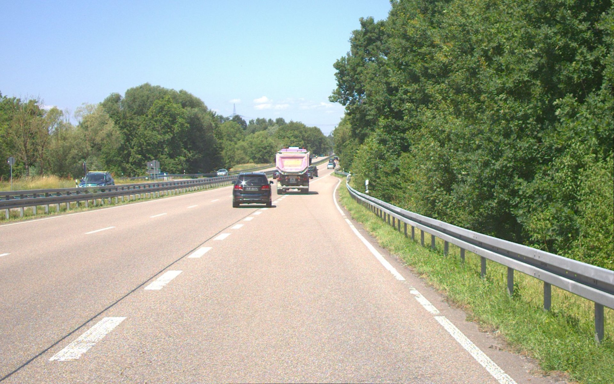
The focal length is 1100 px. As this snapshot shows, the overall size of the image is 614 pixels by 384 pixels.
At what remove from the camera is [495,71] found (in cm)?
2191

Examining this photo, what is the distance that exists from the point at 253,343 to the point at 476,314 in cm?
327

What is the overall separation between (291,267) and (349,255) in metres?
2.82

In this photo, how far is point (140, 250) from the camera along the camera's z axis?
22.8 meters

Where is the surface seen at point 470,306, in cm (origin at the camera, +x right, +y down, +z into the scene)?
(194, 138, 1286)

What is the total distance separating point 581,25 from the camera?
69.8ft

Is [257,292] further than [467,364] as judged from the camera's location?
Yes

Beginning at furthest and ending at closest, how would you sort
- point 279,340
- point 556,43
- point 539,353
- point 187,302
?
point 556,43
point 187,302
point 279,340
point 539,353

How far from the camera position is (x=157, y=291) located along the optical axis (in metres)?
14.7

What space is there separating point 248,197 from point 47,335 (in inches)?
1652

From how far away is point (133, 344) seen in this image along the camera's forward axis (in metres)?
10.1

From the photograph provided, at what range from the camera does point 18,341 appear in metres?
10.2

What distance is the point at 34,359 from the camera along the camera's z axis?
929 centimetres

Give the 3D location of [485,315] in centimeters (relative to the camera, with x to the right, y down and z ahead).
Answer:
(194, 136, 1178)

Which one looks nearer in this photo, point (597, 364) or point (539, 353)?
point (597, 364)

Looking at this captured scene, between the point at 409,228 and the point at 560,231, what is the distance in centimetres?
1001

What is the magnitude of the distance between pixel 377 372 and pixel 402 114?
46765 mm

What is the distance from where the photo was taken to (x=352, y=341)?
10.4 metres

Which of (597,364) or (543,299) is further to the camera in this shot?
(543,299)

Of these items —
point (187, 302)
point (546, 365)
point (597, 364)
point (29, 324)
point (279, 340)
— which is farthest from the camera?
point (187, 302)

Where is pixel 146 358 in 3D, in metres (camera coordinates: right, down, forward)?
(-1.34, 1.44, 9.28)

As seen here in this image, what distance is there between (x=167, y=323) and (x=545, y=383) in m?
4.63

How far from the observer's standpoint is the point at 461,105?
3163 cm
